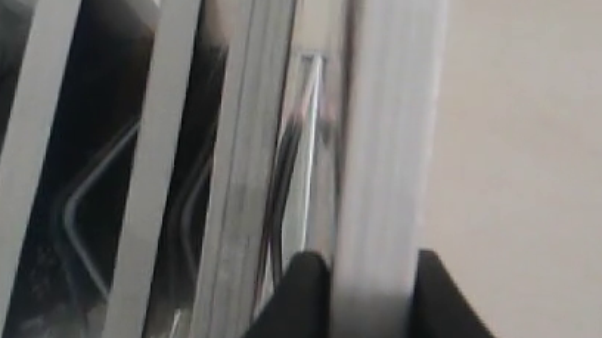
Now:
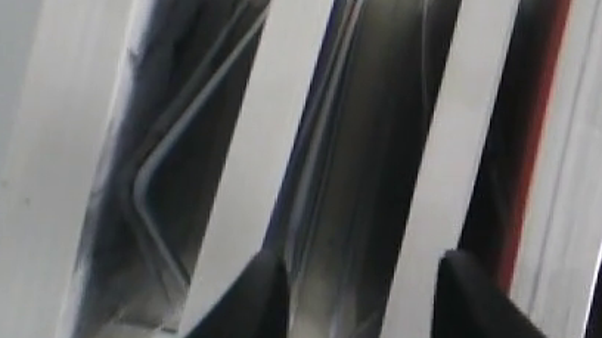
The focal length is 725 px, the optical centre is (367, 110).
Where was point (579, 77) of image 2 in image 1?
[234, 79]
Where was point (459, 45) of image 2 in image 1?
[157, 68]
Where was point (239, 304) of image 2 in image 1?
on the gripper
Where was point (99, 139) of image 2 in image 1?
out of view
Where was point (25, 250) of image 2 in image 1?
out of view
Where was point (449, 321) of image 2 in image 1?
on the gripper
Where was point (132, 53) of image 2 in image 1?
out of view
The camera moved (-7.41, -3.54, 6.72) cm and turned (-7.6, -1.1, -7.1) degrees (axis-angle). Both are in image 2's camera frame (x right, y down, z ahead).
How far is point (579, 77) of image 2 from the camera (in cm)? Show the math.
Same point in image 1: (234, 79)
Lens distortion: small
Corrected for the turn = (234, 79) rotated by (7.6, 1.1, 7.1) degrees = (257, -34)
Shift in x = 257 - 579 = -322 px
Pixels from centre = 257 - 367 = -110 px
Depth = (focal length · move right - pixels from centre · move ahead) / shift = (725 · (-7.41) - (-110) · 6.72) / (-322) = (-5372.25 - (-739.2)) / (-322) = -4633.05 / (-322) = 14.4 cm
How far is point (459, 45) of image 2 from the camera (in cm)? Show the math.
Same point in image 1: (157, 68)
Lens distortion: small
Corrected for the turn = (157, 68) rotated by (7.6, 1.1, 7.1) degrees = (181, -54)
Shift in x = 181 - 459 = -278 px
Pixels from centre = 181 - 367 = -186 px
Depth = (focal length · move right - pixels from centre · move ahead) / shift = (725 · (-7.41) - (-186) · 6.72) / (-278) = (-5372.25 - (-1249.92)) / (-278) = -4122.33 / (-278) = 14.8 cm
